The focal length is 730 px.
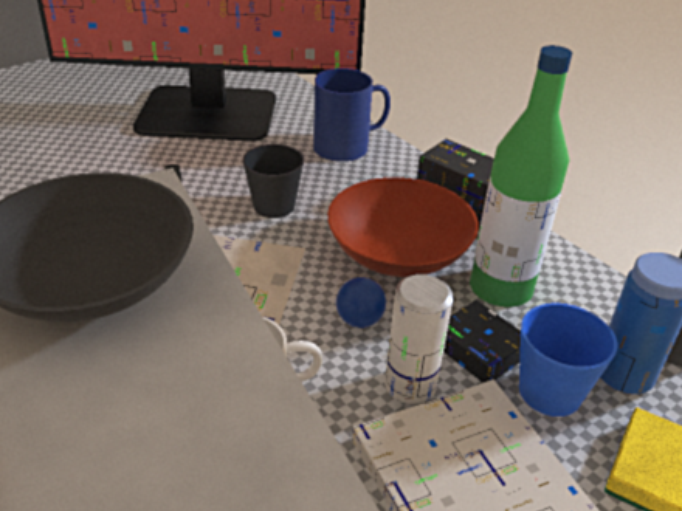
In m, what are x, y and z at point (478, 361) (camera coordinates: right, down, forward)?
(0.141, 0.109, 0.769)

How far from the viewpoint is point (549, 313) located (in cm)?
75.7

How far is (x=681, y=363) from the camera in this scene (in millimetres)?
809

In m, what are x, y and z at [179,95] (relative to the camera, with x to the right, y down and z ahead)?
(-0.280, -0.277, 1.240)

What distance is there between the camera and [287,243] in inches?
37.29

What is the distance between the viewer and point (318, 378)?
2.531 ft

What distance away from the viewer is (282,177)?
0.937 m

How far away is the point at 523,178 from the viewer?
76.3cm

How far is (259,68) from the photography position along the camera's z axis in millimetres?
1153

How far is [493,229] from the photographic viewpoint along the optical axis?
820mm

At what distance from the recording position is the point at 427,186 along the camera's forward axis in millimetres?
975
